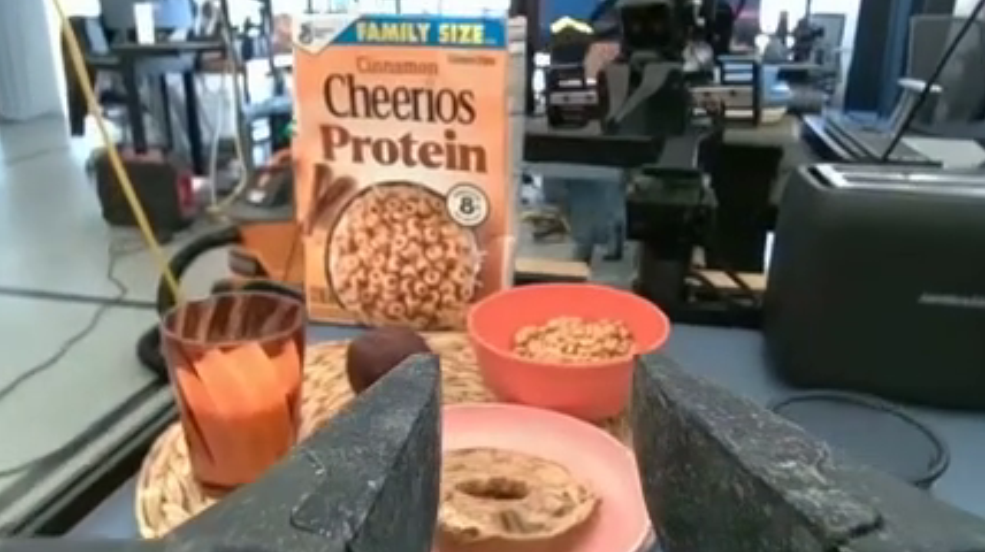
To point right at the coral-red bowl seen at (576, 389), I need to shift 5 cm right and 20 cm down.
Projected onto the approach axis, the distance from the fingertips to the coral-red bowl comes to 36 cm.
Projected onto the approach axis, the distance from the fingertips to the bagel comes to 24 cm.
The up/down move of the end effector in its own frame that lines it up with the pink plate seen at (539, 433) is 23 cm down.
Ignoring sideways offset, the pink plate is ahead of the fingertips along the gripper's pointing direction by 34 cm.
